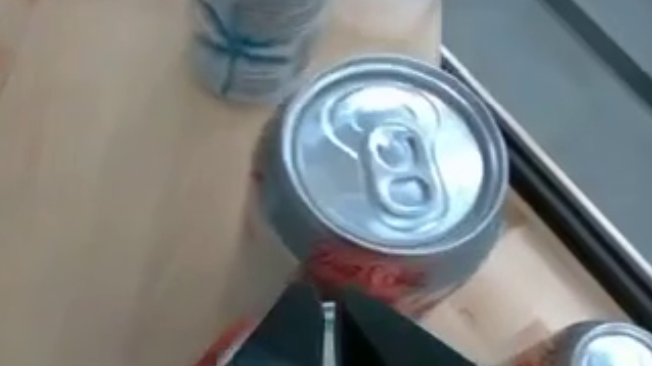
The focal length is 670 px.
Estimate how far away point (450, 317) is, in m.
0.420
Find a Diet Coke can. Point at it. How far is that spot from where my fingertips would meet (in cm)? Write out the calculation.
Where the fingertips would meet: pixel (343, 317), depth ~ 10.9 cm
Diet Coke can: pixel (379, 172), depth ~ 15.2 cm
Ahead = object depth - fingertip depth = 15.2 - 10.9 = 4.3 cm
Right of the fingertips ~ 1.2 cm
Down from the fingertips ~ -2.6 cm
Distance = sqrt(ahead**2 + right**2 + down**2) = sqrt(4.3**2 + 1.2**2 + (-2.6)**2) = 5.2 cm
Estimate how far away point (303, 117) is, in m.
0.156
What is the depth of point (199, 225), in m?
0.273
